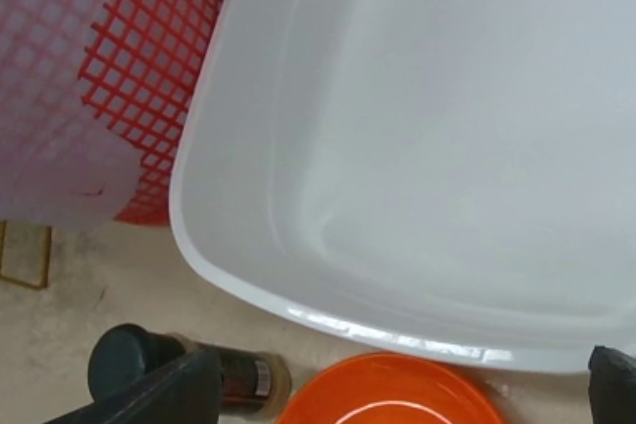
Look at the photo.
To tow the red basket at column 149, row 38 further from the centre of the photo, which side of it should the rope be tied to, right or left?
=> left
Suppose the planner mirrors the frame horizontally. Which side, left or right, holds the red basket at column 149, row 38?
=> right
